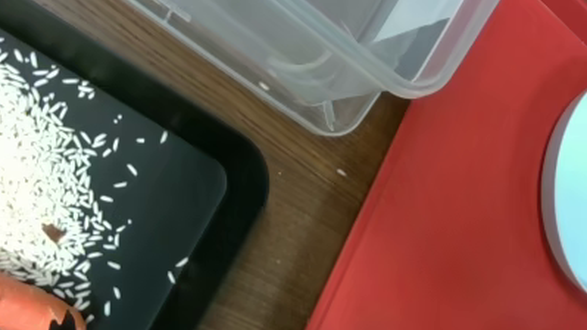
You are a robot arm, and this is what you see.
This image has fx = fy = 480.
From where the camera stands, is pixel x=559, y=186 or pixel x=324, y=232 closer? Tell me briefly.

Pixel x=324, y=232, I think.

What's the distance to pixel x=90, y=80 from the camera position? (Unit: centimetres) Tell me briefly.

About 23.2cm from the camera.

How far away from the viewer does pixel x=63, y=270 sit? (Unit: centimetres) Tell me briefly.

Estimated at 22.6cm.

